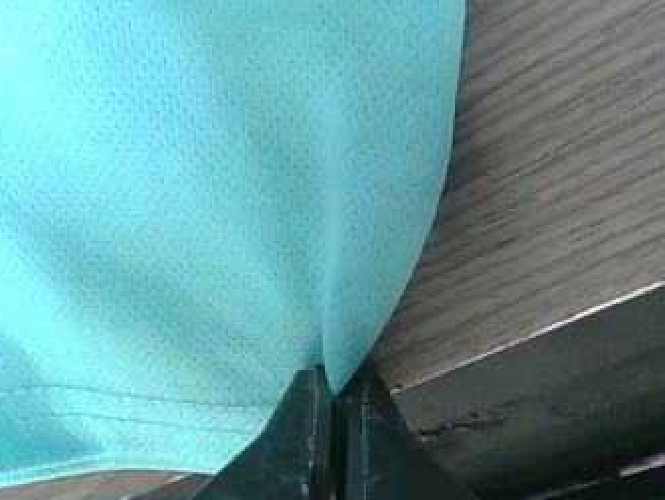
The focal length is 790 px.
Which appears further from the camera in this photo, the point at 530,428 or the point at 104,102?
the point at 530,428

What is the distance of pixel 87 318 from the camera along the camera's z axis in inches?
5.76

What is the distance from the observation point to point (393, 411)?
0.120 metres

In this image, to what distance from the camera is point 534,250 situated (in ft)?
0.431

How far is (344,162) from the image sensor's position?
0.413 feet

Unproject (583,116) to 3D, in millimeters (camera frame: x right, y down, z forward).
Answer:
(38, -20, 121)

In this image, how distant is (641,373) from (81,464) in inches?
4.43

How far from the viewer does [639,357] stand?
0.142 meters

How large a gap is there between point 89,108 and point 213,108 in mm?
21

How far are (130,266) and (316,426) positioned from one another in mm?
48

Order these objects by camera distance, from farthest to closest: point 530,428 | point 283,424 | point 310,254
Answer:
point 530,428
point 310,254
point 283,424

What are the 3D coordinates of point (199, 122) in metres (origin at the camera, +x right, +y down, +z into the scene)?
(-0.021, -0.020, 0.127)

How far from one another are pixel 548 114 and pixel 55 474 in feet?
0.395

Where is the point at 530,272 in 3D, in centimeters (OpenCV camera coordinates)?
(3.4, 0.4, 13.3)

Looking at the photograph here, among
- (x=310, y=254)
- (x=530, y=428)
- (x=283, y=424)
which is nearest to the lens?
(x=283, y=424)

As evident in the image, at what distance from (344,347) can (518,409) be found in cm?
4.0

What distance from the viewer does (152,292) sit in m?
0.142

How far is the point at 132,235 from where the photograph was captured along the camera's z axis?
13.8 cm

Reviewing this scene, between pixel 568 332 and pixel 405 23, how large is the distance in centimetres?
6.2

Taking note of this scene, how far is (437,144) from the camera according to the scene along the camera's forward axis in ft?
0.412

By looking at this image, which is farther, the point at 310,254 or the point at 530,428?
the point at 530,428

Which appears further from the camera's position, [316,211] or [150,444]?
[150,444]

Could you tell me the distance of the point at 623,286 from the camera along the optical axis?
13.1cm
